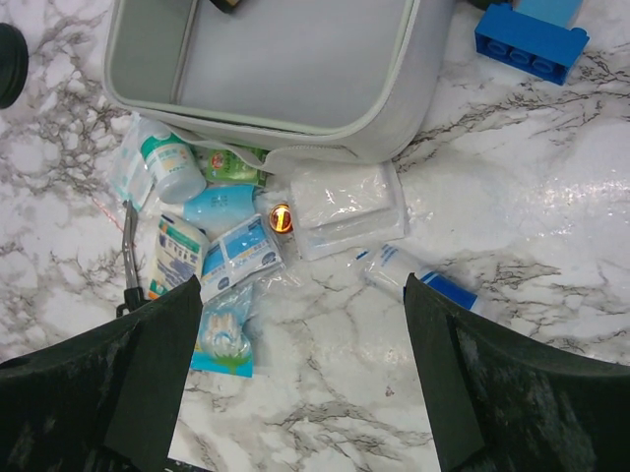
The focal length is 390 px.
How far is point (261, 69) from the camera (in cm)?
34.7
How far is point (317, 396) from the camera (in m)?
0.33
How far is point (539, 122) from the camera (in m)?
0.26
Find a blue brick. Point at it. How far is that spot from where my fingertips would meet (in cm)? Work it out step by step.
Where the fingertips would meet: at (301, 289), depth ≈ 14.9 cm
Blue brick: at (517, 39), depth ≈ 24.1 cm
Ahead = object depth - fingertip depth = 24.1 - 14.9 = 9.2 cm
Right of the fingertips ≈ 13.2 cm
Down from the fingertips ≈ -14.5 cm
Straight-line distance = √(ahead² + right² + down²) = √(9.2² + 13.2² + (-14.5)²) = 21.7 cm
